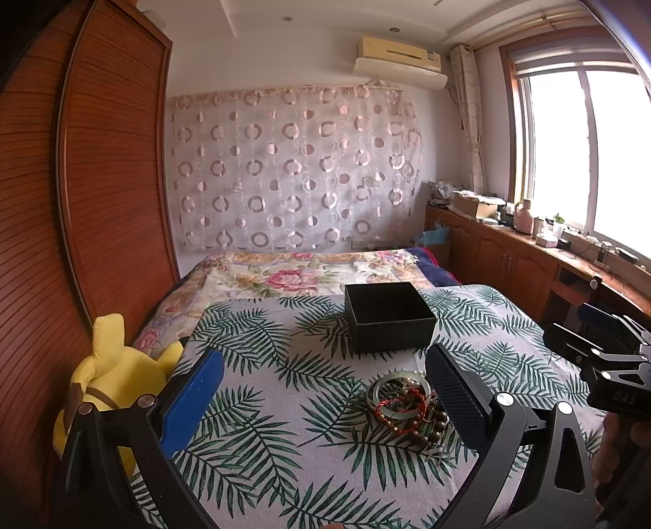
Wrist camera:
From the camera's viewpoint, the closer of the spot at pixel [474, 363] and the spot at pixel [365, 97] is the spot at pixel [474, 363].
From where the picture was taken, the spot at pixel [324, 264] is about 145.6 cm away.
The spot at pixel [203, 221] lies at roughly 203.1 cm from the camera.
The vector from the spot at pixel [522, 242] to the spot at pixel [324, 264] has a length of 124.2 cm.
Of the spot at pixel [422, 388] and the spot at pixel [228, 297], the camera is closer to the spot at pixel [422, 388].
